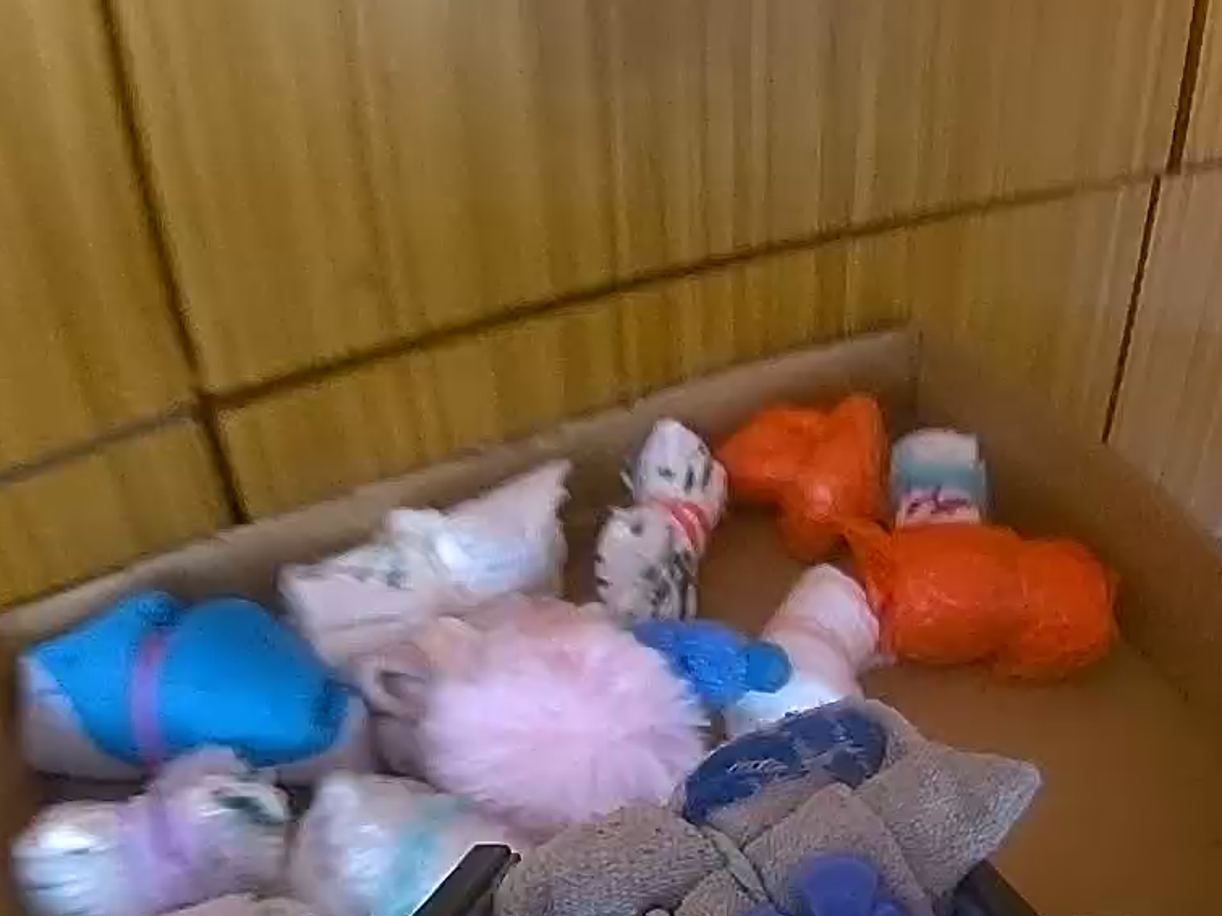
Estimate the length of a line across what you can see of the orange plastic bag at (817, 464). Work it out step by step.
Actual size ≈ 4.5 cm
Endpoints: (763, 505), (881, 417)
Apparent size = √((881 − 763)² + (505 − 417)²) = 147 px
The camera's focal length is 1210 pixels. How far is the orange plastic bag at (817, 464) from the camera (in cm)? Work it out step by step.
Distance from the camera = focal length × actual size / apparent size = 1210 × 4.5 / 147 = 37.0 cm
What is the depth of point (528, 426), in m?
0.35
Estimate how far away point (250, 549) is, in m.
0.31
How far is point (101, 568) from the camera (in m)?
0.30
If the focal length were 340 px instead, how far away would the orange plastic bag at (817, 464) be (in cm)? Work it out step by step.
Distance from the camera = focal length × actual size / apparent size = 340 × 4.5 / 147 = 10.4 cm
